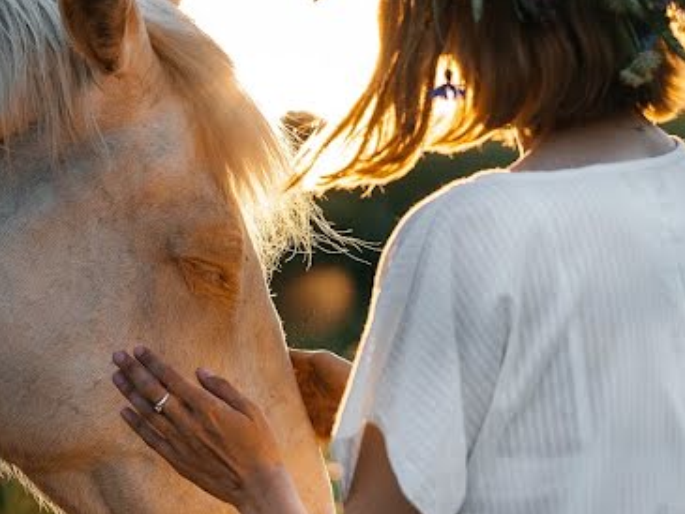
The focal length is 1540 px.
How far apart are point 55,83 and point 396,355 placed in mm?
743

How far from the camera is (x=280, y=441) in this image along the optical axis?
2355 mm

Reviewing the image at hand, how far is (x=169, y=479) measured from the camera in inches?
92.9

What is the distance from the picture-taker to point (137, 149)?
2.25 meters

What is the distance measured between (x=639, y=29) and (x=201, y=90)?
712 mm

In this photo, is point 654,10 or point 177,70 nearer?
point 654,10

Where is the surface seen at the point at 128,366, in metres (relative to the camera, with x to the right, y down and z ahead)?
(-0.28, 0.15, 2.04)

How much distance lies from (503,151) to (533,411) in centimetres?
1154

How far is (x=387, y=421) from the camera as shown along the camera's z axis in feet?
5.76

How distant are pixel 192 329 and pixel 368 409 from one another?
55 cm

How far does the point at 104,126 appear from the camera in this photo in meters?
2.24

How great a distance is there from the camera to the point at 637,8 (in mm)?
1796

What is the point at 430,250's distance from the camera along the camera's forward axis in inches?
68.7

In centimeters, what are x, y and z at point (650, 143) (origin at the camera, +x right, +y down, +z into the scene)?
(37, -14, 191)

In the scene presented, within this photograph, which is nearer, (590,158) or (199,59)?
(590,158)

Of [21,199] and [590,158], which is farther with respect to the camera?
[21,199]

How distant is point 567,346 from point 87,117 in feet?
2.75

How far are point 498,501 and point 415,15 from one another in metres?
0.60

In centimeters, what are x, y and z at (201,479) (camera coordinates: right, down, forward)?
(-18, 29, 201)

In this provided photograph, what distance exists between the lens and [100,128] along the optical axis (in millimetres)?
2237

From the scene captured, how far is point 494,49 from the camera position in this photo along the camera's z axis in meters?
1.88
